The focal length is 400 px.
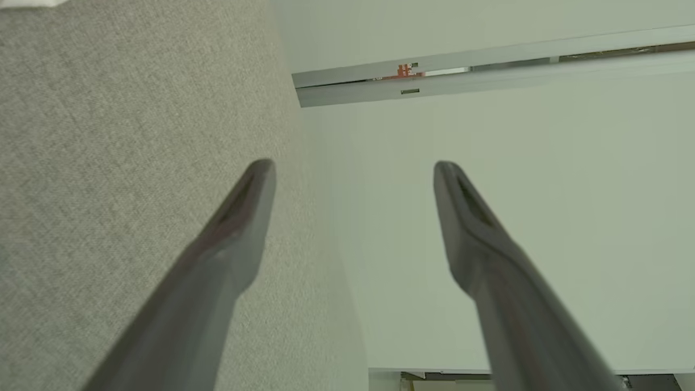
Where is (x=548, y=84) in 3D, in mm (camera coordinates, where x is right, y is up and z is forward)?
(359, 198, 684)

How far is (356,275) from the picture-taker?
1.059 meters

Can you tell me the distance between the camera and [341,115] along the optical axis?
77.5cm

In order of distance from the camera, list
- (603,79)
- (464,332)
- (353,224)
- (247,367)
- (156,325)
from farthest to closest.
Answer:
(464,332) → (353,224) → (603,79) → (247,367) → (156,325)

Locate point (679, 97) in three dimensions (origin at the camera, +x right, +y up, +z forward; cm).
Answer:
(58.6, 17.2, 66.8)

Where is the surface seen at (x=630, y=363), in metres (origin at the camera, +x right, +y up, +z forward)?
(0.794, -0.470, 1.140)

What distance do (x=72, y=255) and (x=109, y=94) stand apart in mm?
69

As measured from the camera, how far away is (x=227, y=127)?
261 millimetres

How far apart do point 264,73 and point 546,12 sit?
0.522m

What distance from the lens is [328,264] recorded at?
513mm

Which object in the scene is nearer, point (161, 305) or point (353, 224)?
point (161, 305)

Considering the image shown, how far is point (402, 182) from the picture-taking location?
0.857 meters

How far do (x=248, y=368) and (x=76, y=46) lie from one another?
9.03 inches

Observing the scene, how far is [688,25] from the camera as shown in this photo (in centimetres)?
58.9

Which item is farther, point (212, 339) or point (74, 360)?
point (74, 360)

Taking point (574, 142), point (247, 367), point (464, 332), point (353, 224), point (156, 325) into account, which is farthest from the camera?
point (464, 332)

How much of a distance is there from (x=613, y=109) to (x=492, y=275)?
2.586 ft

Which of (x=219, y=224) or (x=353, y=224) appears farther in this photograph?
(x=353, y=224)

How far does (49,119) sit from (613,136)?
856 millimetres

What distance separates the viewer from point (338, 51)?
0.692 m

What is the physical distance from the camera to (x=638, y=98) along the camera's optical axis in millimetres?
678

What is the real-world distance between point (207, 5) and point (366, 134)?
0.572 metres

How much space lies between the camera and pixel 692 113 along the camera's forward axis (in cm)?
68.3
